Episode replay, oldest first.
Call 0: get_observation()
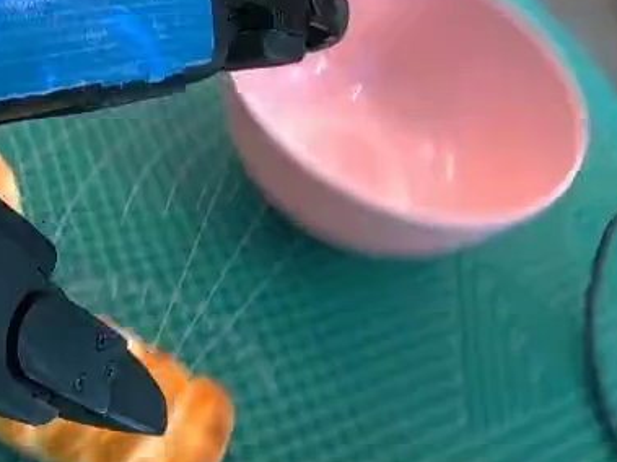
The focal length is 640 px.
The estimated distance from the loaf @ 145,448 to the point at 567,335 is 26.2 centimetres.
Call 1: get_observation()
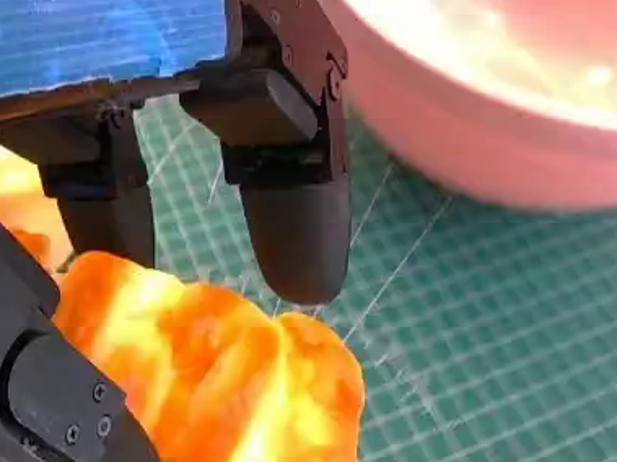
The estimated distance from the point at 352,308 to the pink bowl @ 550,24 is 18.8 centimetres.
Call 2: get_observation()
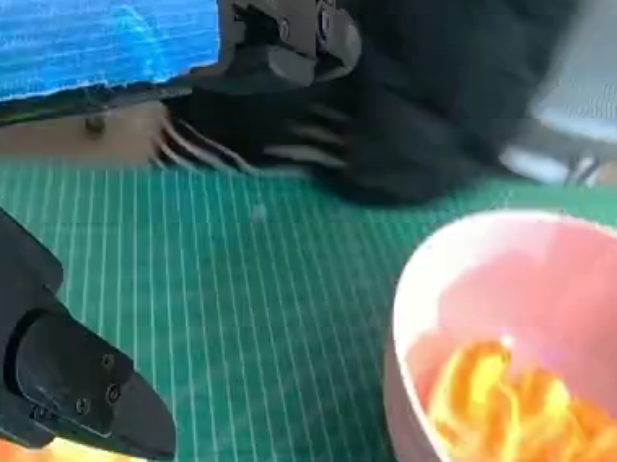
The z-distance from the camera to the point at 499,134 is 42.9 centimetres.
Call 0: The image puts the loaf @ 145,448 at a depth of 23.1 centimetres.
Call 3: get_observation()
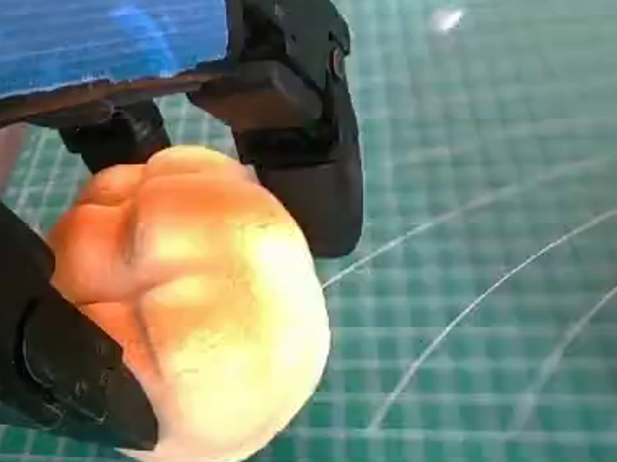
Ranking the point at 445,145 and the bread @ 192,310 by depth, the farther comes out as the point at 445,145.
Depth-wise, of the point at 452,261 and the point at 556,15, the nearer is the point at 452,261.
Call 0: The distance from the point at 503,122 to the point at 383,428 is 18.3 centimetres.
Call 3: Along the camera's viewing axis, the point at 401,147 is 22.9 centimetres out.
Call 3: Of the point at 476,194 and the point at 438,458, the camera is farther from the point at 476,194.
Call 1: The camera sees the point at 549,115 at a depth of 18.9 centimetres.
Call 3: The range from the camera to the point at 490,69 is 24.8 centimetres.
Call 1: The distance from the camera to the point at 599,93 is 31.0 centimetres.
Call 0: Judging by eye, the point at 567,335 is 39.3 centimetres from the camera.
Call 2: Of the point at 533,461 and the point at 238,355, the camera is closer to the point at 533,461.
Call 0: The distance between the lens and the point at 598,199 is 46.0 centimetres.
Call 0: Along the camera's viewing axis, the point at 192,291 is 33.0 centimetres out.
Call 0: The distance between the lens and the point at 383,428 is 32.7 centimetres.
